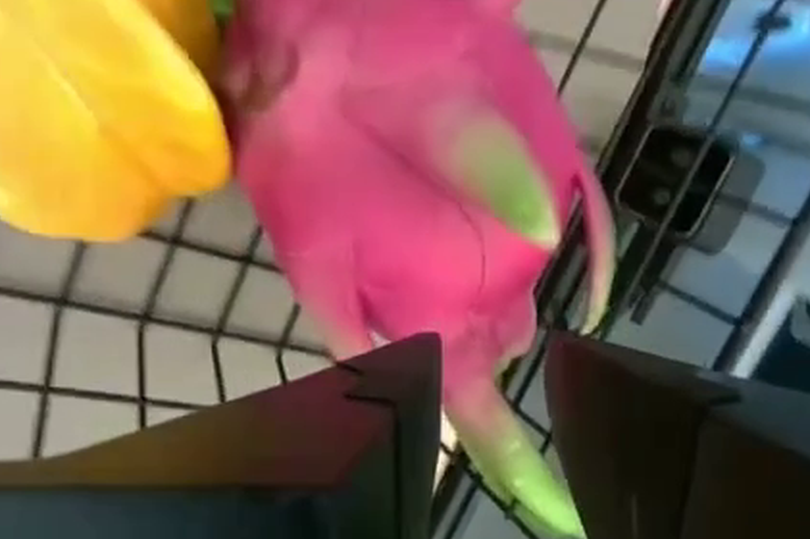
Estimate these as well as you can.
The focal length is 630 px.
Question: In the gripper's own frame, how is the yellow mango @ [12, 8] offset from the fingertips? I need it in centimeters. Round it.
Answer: left: 9; up: 6; forward: 3

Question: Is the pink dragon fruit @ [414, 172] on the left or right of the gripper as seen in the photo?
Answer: left

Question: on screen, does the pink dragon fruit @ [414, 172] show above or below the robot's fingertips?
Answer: above

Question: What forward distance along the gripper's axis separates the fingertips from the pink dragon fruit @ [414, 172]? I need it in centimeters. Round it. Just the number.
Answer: 4

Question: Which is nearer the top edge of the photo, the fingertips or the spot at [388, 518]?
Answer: the fingertips

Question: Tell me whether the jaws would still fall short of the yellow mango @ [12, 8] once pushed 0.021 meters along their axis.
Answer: yes

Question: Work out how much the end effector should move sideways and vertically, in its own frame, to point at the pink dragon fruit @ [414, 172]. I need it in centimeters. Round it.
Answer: left: 1; up: 2

